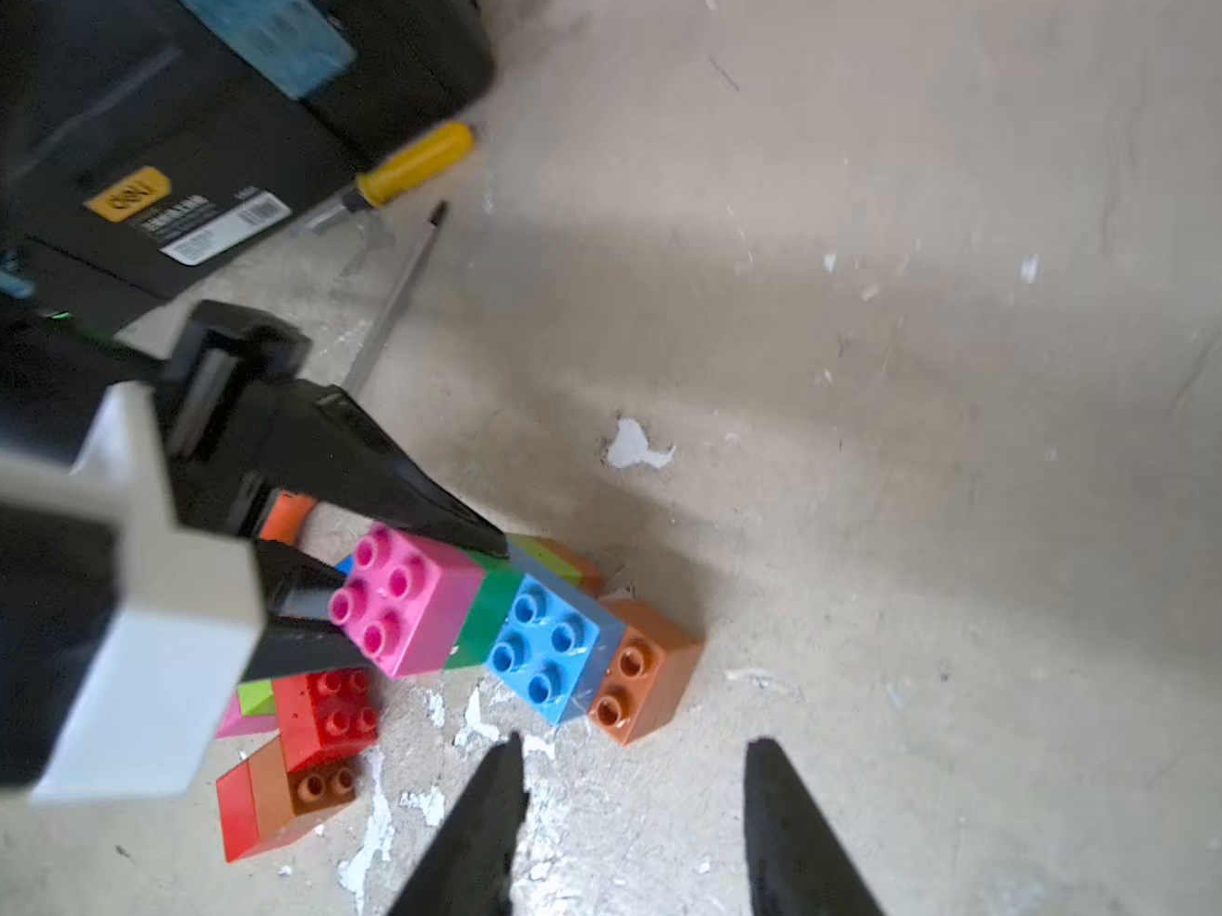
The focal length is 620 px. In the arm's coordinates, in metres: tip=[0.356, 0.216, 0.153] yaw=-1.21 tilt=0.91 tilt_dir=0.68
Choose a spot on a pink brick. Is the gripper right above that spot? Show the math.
Pink brick: pixel (399, 606)
Where the gripper would land: (782, 729)
Offset right in the picture ≈ -0.088 m
Offset up in the picture ≈ 0.031 m
Picture right, in the arm's axes = (cos(yaw), sin(yaw)) = (cos(-1.21), sin(-1.21)) = (0.353, -0.936)
Picture up, in the arm's axes = (-sin(yaw), cos(yaw)) = (0.936, 0.353)
Move = offset right · picture right + offset up · picture up = -0.088 · (0.353, -0.936) + 0.031 · (0.936, 0.353) = (-0.002, 0.093) m
Goal = tip + move = (0.356, 0.216) + (-0.002, 0.093) = (0.354, 0.309) m
Length of the move = √((-0.002)² + 0.093²) = 0.093 m
Lined up (within 0.02 m)? 0.093 ≥ 0.02, so no
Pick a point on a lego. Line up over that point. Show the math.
Lego: pixel (325, 703)
Where the gripper would land: (782, 729)
Offset right in the picture ≈ -0.186 m
Offset up in the picture ≈ 0.006 m
Picture right, in the arm's axes = (cos(yaw), sin(yaw)) = (cos(-1.21), sin(-1.21)) = (0.353, -0.936)
Picture up, in the arm's axes = (-sin(yaw), cos(yaw)) = (0.936, 0.353)
Move = offset right · picture right + offset up · picture up = -0.186 · (0.353, -0.936) + 0.006 · (0.936, 0.353) = (-0.060, 0.176) m
Goal = tip + move = (0.356, 0.216) + (-0.060, 0.176) = (0.296, 0.392) m
Length of the move = √((-0.060)² + 0.176²) = 0.186 m
Lined up before moving (within 0.02 m)? 0.186 ≥ 0.02, so no
